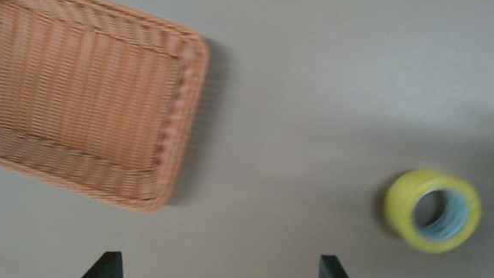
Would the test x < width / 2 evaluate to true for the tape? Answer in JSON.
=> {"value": "no"}
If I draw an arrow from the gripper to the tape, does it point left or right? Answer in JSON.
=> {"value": "right"}
